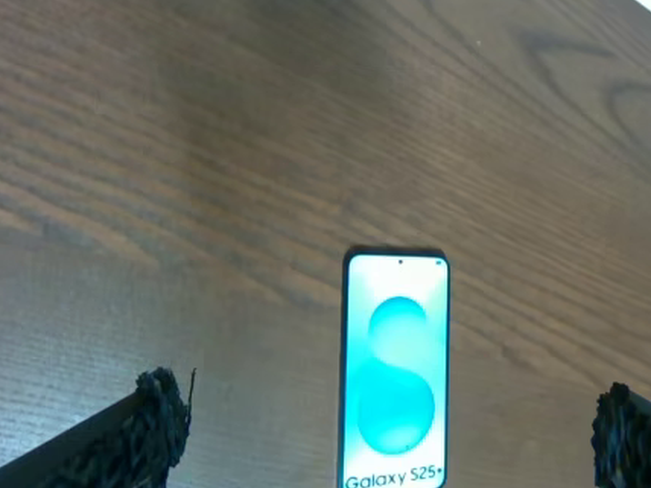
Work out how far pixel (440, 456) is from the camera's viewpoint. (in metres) Looks like 0.324 m.
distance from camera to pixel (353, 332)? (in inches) Looks like 12.2 in.
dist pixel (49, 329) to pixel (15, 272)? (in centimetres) About 3.2 cm apart.
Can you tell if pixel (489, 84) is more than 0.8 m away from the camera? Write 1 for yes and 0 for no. 0
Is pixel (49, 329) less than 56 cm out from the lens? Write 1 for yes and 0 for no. 1
